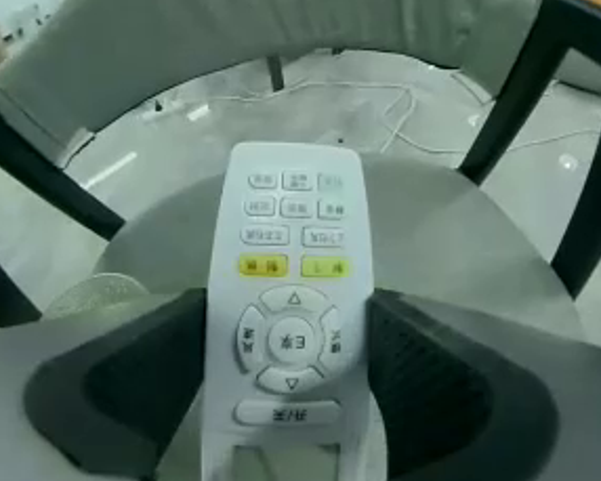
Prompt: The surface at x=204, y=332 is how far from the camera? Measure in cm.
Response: 9.9 centimetres

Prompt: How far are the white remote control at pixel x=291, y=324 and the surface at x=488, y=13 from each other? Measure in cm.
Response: 28.7 centimetres

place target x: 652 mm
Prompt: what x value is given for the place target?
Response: The place target x is 652 mm.

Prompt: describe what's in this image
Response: A gripper with dark jaws holds a white remote with Chinese labels, upside down in view, over a grey chair on a shiny pale floor.

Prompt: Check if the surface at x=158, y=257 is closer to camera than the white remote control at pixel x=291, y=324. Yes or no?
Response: no

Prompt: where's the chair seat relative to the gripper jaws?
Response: The grey chair seat is underneath the gripper jaws.

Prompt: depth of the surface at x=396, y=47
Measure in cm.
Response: 30.1 centimetres

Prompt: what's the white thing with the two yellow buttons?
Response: a remote control

